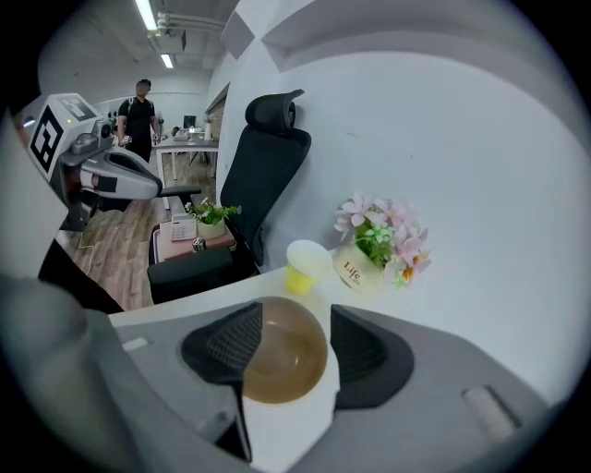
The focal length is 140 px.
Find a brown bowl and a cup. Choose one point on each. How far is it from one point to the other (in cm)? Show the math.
Brown bowl: at (288, 363), depth ≈ 14.2 cm
Cup: at (308, 259), depth ≈ 20.8 cm
Offset across the image ≈ 13.2 cm
Depth offset = 20.8 - 14.2 = 6.6 cm
Total distance = √(offset across the image² + depth offset²) = √(13.2² + 6.6²) = 14.8 cm
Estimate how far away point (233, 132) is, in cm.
61.0
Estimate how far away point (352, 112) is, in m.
0.30
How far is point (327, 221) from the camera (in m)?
0.44
